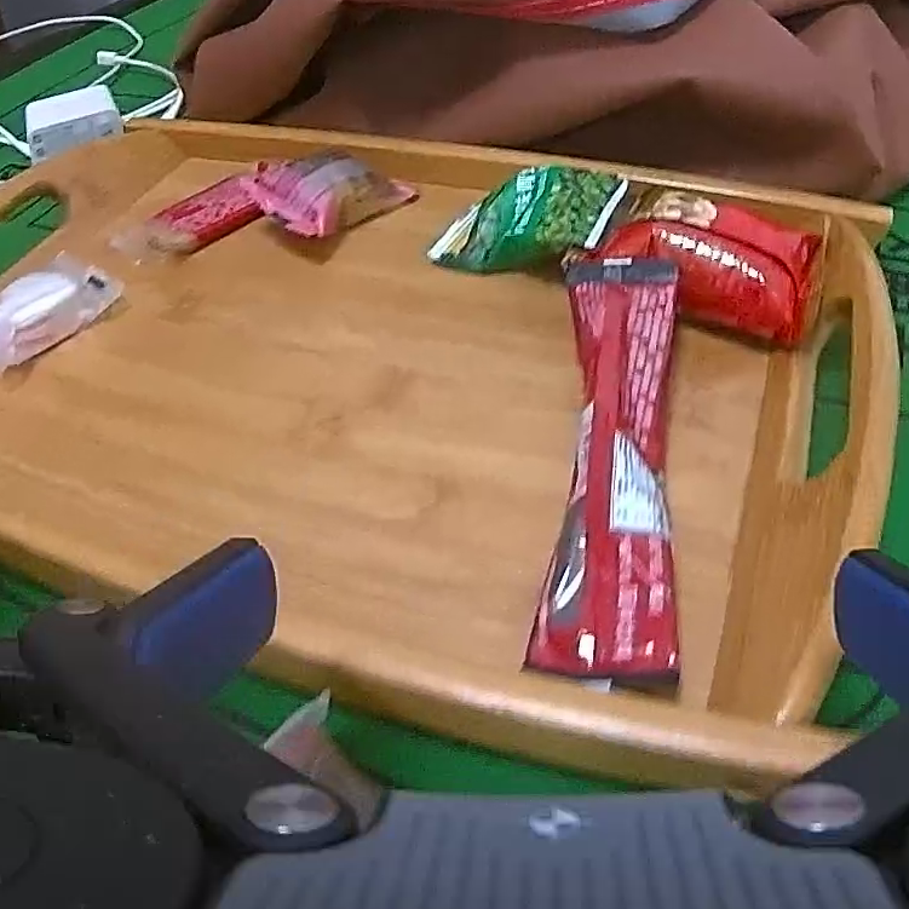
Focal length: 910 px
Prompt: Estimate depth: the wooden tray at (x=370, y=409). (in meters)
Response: Approximately 0.281 m

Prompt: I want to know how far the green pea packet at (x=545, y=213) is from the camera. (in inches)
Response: Approximately 12.8 in

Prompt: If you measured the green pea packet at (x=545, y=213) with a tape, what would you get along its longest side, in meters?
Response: Approximately 0.076 m

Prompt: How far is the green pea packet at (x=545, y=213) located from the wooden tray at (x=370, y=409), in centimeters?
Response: Approximately 9.7 cm

